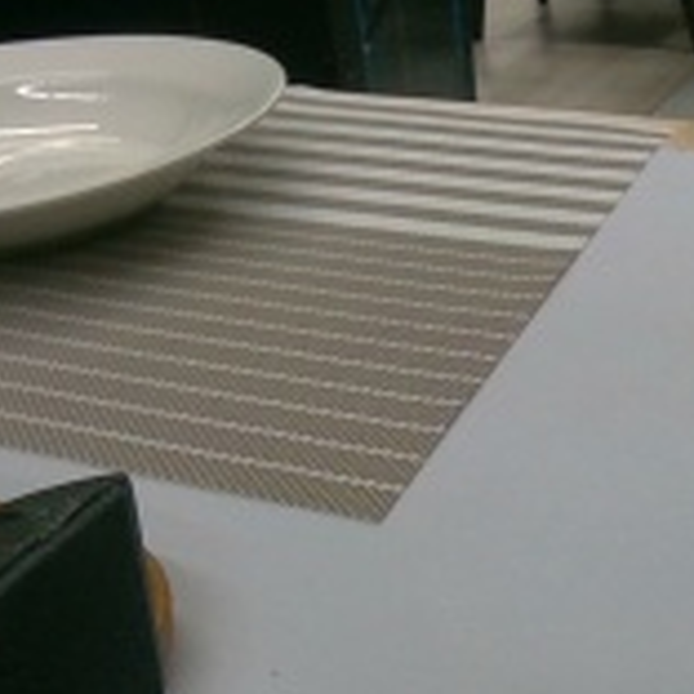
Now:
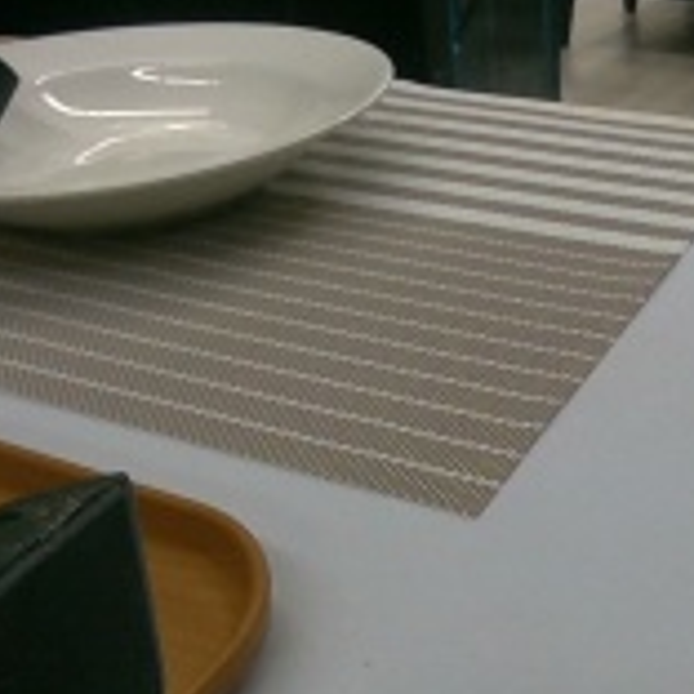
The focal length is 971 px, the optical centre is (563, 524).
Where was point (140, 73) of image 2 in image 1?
[25, 90]
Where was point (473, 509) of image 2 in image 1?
[377, 515]
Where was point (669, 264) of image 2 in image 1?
[569, 260]
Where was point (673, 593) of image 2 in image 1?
[575, 585]
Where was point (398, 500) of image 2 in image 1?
[302, 510]
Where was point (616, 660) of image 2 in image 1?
[519, 654]
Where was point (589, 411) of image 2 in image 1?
[491, 411]
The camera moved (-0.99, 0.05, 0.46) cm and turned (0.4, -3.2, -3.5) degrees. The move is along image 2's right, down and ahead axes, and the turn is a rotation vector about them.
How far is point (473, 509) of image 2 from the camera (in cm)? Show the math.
Same point in image 1: (377, 515)
Lens distortion: small
Corrected for the turn = (377, 515) rotated by (-0.4, 3.2, 3.5) degrees = (433, 512)
Shift in x = 433 - 473 = -40 px
Pixels from centre = 433 - 563 = -130 px
Depth = (focal length * move right - pixels from centre * move ahead) / shift = (971 * (-0.99) - (-130) * 0.46) / (-40) = (-961.29 - (-59.8)) / (-40) = -901.49 / (-40) = 22.5 cm
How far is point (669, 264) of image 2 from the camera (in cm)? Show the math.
Same point in image 1: (569, 260)
Lens distortion: small
Corrected for the turn = (569, 260) rotated by (-0.4, 3.2, 3.5) degrees = (639, 269)
Shift in x = 639 - 669 = -30 px
Pixels from centre = 639 - 563 = 76 px
Depth = (focal length * move right - pixels from centre * move ahead) / shift = (971 * (-0.99) - 76 * 0.46) / (-30) = (-961.29 - 34.96) / (-30) = -996.25 / (-30) = 33.2 cm
